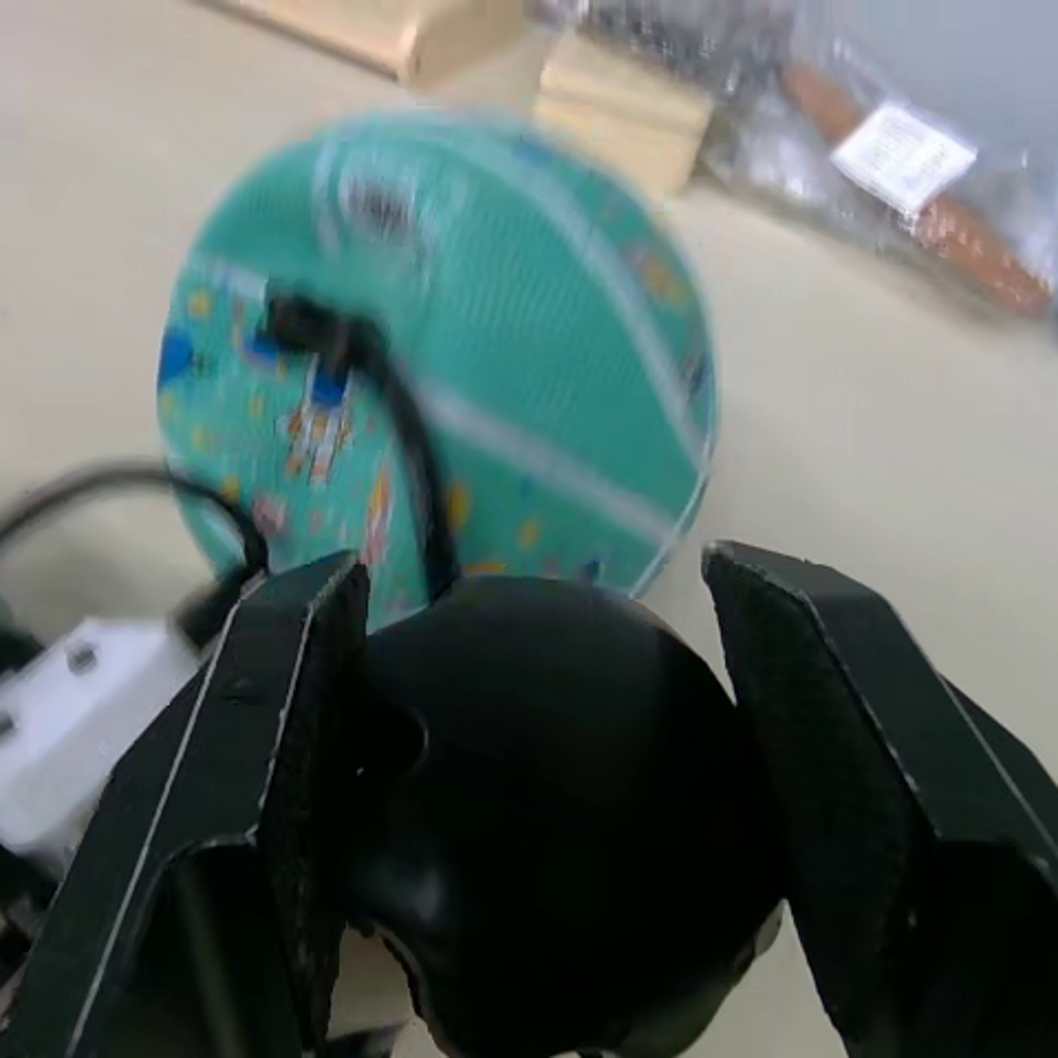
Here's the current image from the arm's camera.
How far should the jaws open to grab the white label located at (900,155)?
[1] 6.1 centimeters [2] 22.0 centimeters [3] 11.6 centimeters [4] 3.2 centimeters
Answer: [1] 6.1 centimeters
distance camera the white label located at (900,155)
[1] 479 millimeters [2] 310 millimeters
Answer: [1] 479 millimeters
